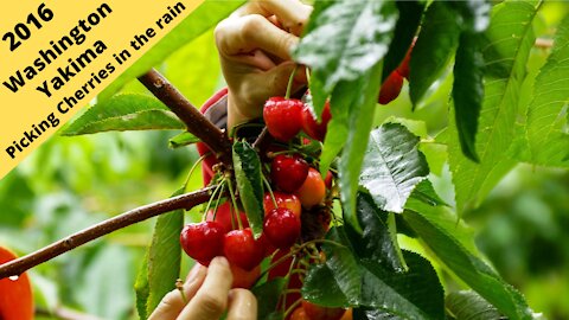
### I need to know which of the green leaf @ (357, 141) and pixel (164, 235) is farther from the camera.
Pixel (164, 235).

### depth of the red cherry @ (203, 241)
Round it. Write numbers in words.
Eighty-four centimetres.

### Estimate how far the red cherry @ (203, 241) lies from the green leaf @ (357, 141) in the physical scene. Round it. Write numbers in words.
Twenty centimetres.

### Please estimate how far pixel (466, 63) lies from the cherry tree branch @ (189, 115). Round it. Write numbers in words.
Twenty-four centimetres.

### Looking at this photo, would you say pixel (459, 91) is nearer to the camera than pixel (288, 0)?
Yes.

